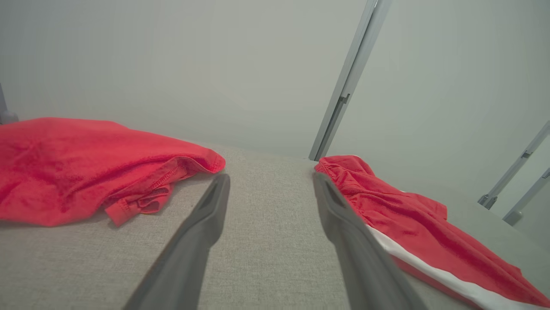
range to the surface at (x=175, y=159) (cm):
25.1
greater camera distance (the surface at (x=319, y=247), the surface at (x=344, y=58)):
surface at (x=344, y=58)
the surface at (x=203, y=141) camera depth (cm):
70.5
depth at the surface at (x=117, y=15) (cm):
51.8
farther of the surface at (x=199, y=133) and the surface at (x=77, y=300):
surface at (x=199, y=133)
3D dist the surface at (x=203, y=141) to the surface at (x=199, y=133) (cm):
3.0
